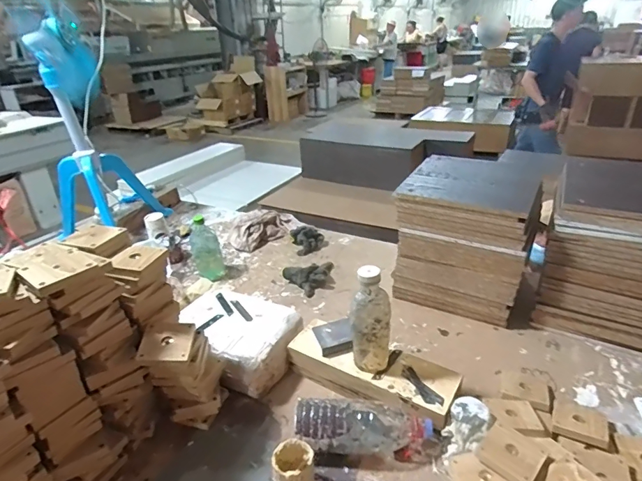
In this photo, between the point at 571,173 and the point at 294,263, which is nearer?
the point at 571,173

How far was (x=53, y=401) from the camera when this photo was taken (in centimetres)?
58.5

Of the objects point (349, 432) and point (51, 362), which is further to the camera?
point (349, 432)

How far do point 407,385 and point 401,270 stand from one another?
353 mm

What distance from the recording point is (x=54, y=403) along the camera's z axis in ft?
1.93

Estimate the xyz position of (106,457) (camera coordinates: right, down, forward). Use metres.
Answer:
(-0.342, 0.346, 0.645)

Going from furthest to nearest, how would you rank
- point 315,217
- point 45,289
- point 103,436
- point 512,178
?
point 315,217
point 512,178
point 103,436
point 45,289

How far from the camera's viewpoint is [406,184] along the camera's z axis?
100.5cm

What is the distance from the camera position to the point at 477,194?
93.4 centimetres

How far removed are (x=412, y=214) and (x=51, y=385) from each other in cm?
76.1

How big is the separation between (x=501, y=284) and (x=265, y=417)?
58.9cm

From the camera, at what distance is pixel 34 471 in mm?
560

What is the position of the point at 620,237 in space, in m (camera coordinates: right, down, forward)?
(0.596, -0.006, 0.840)

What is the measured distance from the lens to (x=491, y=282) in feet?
3.13

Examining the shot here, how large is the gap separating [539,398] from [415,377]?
23.9cm

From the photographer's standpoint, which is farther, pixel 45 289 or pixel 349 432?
pixel 349 432

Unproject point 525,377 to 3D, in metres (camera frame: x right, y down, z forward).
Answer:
(0.418, 0.282, 0.858)

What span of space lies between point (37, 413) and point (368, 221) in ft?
6.56

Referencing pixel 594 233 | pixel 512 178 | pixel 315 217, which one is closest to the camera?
pixel 594 233

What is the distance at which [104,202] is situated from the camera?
4.624 ft

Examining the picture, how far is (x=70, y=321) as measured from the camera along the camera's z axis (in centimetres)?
60.2

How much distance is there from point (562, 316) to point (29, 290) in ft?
3.37

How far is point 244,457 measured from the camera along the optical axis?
72.4 centimetres
